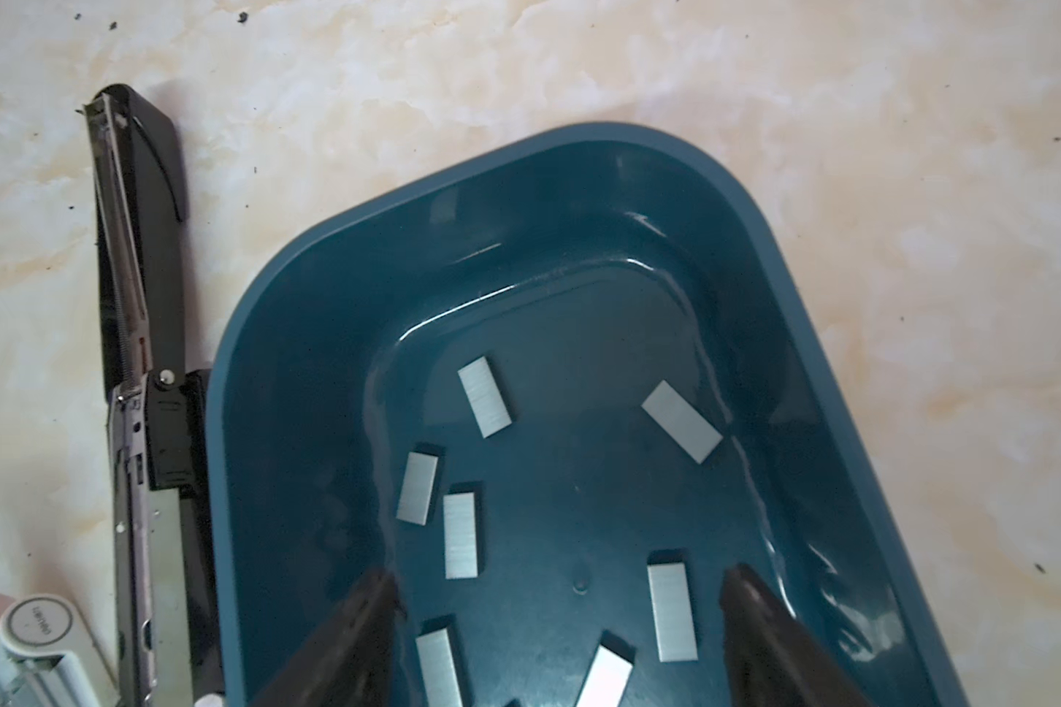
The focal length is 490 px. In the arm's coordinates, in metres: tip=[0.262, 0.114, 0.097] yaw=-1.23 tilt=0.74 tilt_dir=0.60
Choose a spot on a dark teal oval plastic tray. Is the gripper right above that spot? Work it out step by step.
Dark teal oval plastic tray: pixel (584, 259)
Going straight down, the gripper lands at: (601, 523)
Offset right in the picture ≈ -0.003 m
Offset up in the picture ≈ 0.090 m
Picture right, in the arm's axes = (cos(yaw), sin(yaw)) = (cos(-1.23), sin(-1.23)) = (0.334, -0.942)
Picture up, in the arm's axes = (-sin(yaw), cos(yaw)) = (0.942, 0.334)
Move = offset right * picture right + offset up * picture up = -0.003 * (0.334, -0.942) + 0.090 * (0.942, 0.334) = (0.084, 0.033) m
Goal = tip + move = (0.262, 0.114) + (0.084, 0.033) = (0.346, 0.147) m
Distance to move = sqrt(0.084^2 + 0.033^2) = 0.090 m
Lined up (within 0.02 m)? 0.090 >= 0.02, so no
